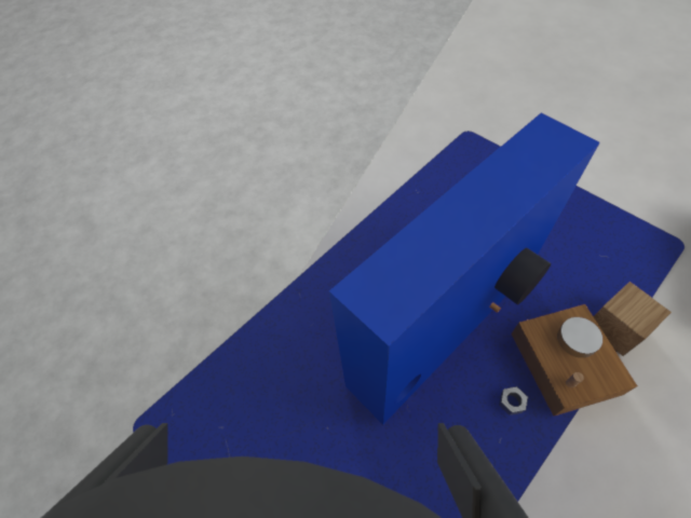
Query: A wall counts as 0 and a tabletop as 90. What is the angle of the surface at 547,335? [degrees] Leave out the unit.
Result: 90
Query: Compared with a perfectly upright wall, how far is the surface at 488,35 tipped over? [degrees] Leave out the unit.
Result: 90
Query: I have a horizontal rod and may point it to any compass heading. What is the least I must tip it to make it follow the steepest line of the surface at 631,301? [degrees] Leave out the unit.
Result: 0
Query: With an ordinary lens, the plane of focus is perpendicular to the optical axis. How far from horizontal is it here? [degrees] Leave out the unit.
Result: 33
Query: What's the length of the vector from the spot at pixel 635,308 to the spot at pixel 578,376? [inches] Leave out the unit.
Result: 3
